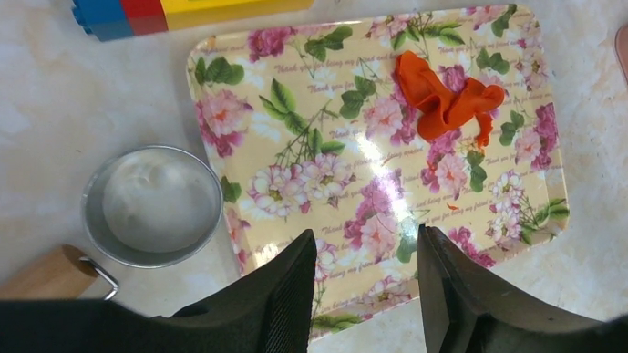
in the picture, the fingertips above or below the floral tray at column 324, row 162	below
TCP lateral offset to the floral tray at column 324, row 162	0.035 m to the left
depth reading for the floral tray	0.287 m
